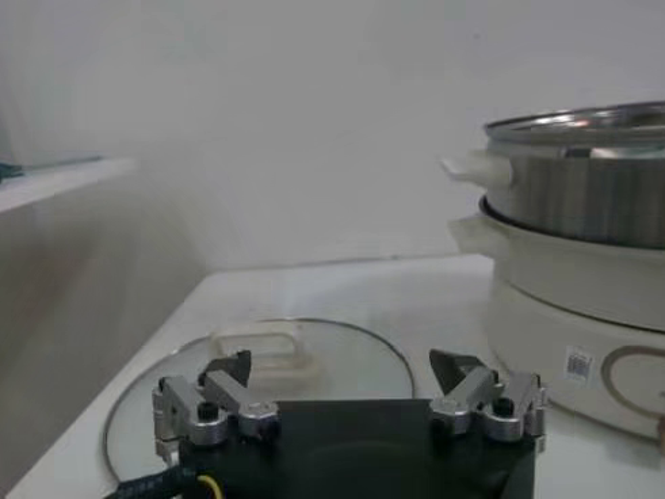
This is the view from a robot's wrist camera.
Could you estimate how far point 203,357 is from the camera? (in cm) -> Approximately 48.6cm.
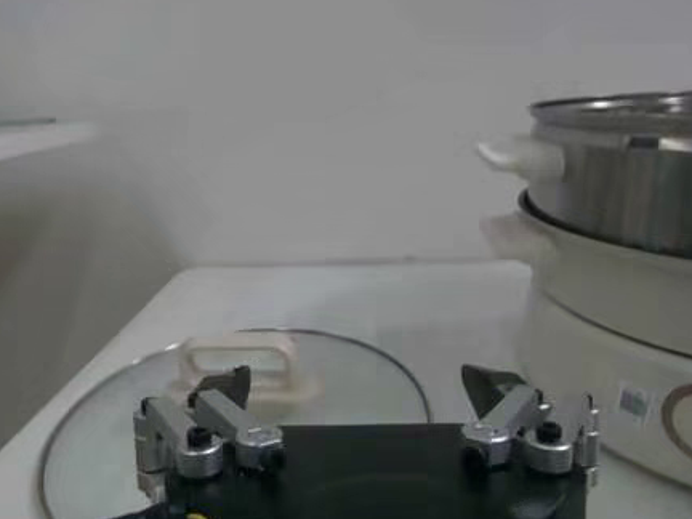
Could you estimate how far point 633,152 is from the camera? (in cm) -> Approximately 28.5cm.
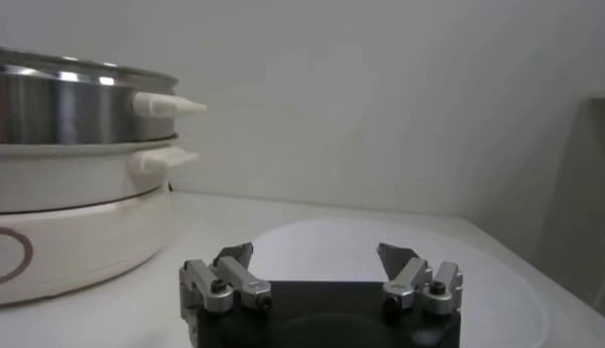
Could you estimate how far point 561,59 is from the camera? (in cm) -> Approximately 63.4cm.
